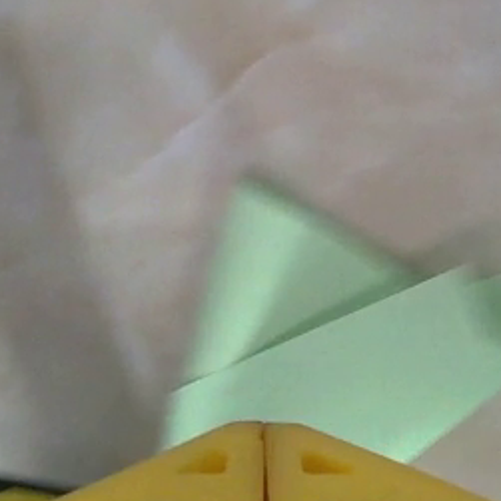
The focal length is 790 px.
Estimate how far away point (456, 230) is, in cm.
16.1
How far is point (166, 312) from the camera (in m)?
0.220
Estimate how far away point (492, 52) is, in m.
0.152
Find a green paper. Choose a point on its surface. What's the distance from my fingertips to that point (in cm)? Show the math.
Where the fingertips would meet: at (261, 464), depth ≈ 9.3 cm
Green paper: at (288, 270), depth ≈ 19.0 cm
Forward = object depth - fingertip depth = 19.0 - 9.3 = 9.7 cm
Right of the fingertips ≈ 0.7 cm
Down from the fingertips ≈ -1.1 cm
Total distance = √(forward² + right² + down²) = √(9.7² + 0.7² + (-1.1)²) = 9.8 cm
